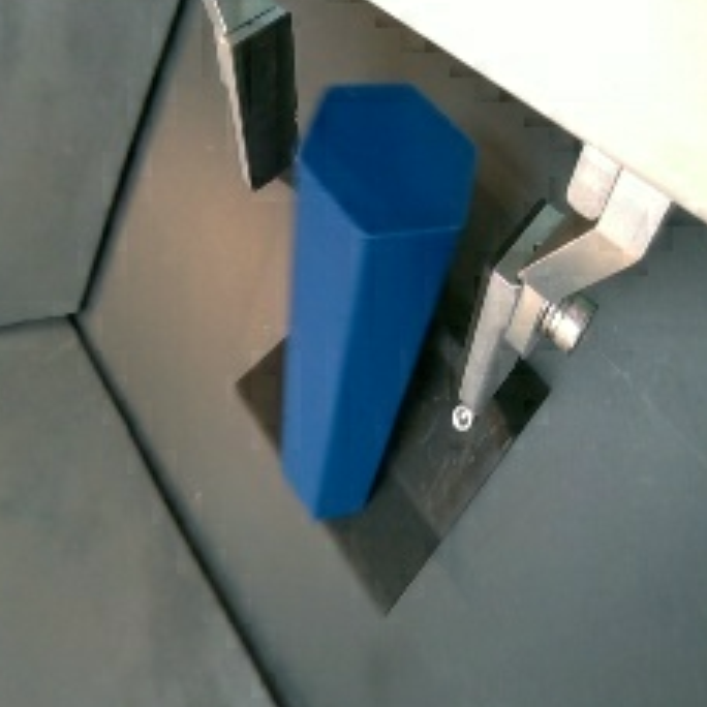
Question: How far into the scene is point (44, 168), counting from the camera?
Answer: 34.1cm

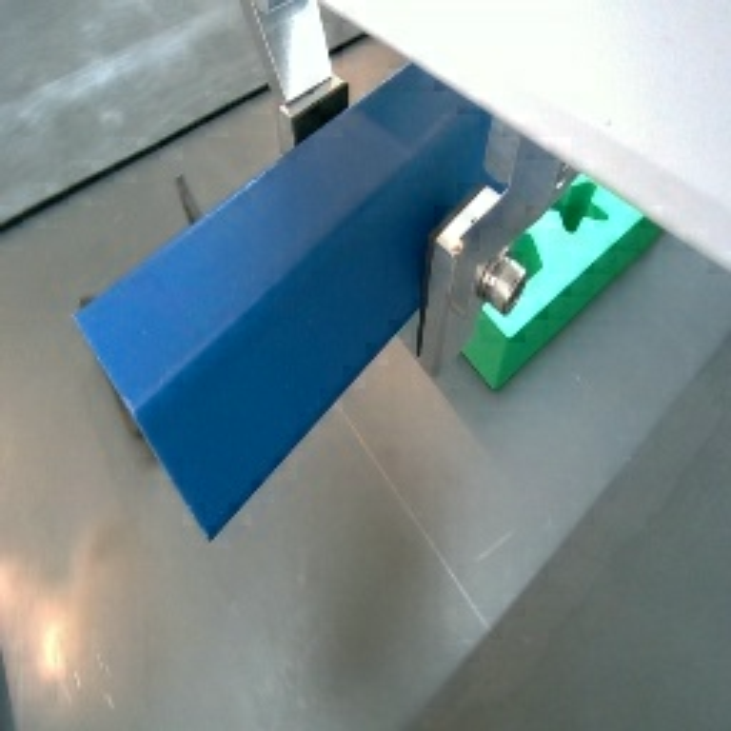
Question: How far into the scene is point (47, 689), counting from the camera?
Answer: 26.1cm

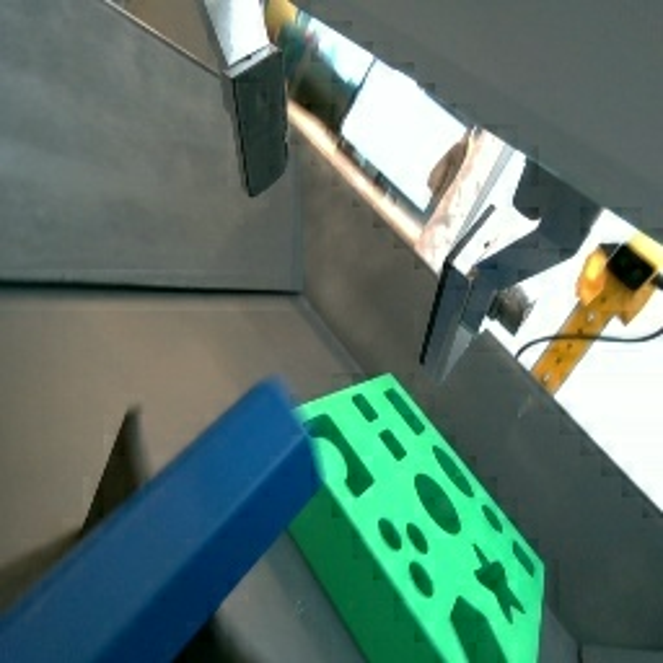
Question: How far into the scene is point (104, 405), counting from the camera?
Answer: 28.8cm

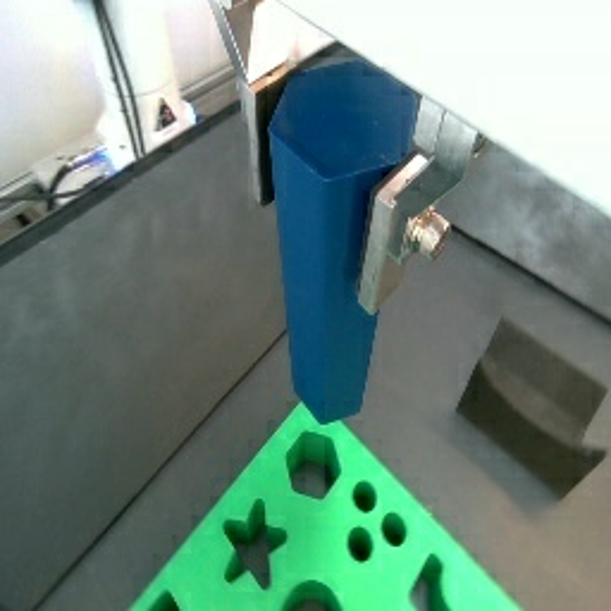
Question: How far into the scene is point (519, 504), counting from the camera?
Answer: 38.2cm

